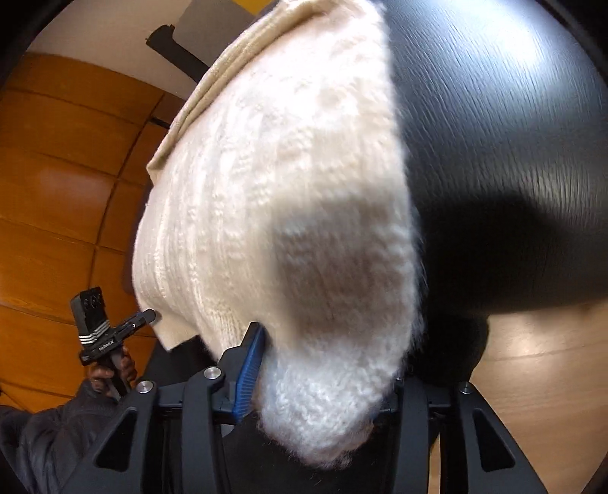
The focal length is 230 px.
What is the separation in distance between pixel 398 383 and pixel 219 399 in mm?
64

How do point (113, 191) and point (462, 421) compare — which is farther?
point (113, 191)

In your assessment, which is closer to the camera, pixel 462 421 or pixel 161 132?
pixel 462 421

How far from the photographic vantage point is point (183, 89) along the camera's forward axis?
1116mm

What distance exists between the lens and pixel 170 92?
1103mm

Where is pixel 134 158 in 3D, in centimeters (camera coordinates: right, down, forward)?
(-94.3, -60.1, 94.7)

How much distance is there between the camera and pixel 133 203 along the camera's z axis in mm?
955

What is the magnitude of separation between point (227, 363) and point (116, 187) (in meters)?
1.32

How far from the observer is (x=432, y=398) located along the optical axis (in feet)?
0.22

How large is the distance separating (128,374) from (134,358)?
831 mm

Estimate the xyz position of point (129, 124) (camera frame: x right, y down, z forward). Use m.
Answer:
(-1.034, -0.837, 0.900)

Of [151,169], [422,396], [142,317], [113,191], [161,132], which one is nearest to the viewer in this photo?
[422,396]

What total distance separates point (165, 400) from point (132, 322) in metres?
0.29

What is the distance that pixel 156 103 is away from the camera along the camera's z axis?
101.7 centimetres

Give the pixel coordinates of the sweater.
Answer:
(289, 182)

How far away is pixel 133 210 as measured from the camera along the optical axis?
0.95 meters

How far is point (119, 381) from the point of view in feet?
0.88

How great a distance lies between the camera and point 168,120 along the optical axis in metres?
1.07
